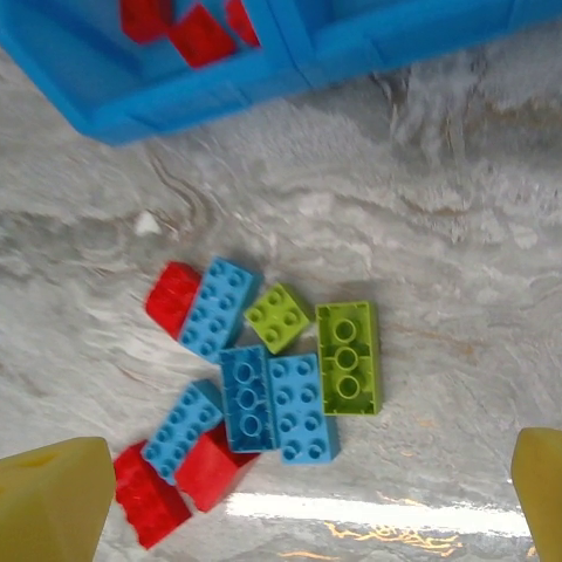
**Putting the green brick near column 348, row 324 and the blue brick near column 194, row 415 in a lunchbox without changing their sideways order in the image, on which side does the blue brick near column 194, row 415 end up: left or right?**
left

**With a dark bar growing down from the image's top, would the blue brick near column 194, row 415 stay uncovered longer than the green brick near column 348, row 324?**
yes

